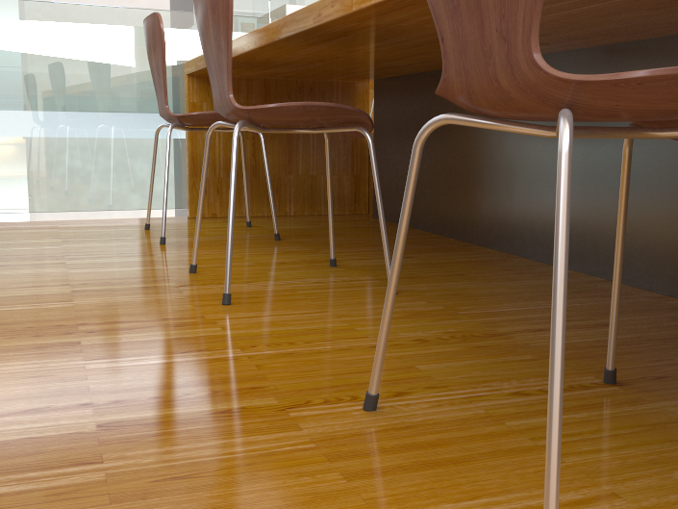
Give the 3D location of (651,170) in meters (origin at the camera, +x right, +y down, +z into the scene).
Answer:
(0.69, -0.19, 1.87)

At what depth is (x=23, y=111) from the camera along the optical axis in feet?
10.4

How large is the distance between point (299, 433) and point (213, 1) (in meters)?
1.06

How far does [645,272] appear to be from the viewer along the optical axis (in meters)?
1.90

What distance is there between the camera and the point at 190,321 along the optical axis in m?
1.56

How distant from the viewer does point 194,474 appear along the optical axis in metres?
0.87

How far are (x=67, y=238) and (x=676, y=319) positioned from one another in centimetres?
192

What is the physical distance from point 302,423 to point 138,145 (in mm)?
2533

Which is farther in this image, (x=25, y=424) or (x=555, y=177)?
(x=555, y=177)

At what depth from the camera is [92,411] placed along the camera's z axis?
3.49ft

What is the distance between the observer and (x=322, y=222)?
3296 millimetres

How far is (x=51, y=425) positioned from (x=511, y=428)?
54 cm

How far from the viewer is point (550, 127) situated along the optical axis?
0.87 meters

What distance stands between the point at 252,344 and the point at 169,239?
1.44 metres

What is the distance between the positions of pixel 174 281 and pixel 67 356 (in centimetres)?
67

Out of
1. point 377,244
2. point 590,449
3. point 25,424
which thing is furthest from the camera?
point 377,244

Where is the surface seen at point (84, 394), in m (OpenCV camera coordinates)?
(-0.33, 0.18, 1.13)

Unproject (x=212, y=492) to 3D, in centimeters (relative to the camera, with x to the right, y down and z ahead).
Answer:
(-12, 23, 82)

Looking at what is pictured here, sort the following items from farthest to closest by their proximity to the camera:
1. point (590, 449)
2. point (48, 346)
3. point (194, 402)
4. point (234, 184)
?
point (234, 184), point (48, 346), point (194, 402), point (590, 449)

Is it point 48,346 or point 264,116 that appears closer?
point 48,346

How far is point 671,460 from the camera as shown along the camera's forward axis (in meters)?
0.90

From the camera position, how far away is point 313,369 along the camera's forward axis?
49.3 inches

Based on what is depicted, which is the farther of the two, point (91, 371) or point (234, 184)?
point (234, 184)
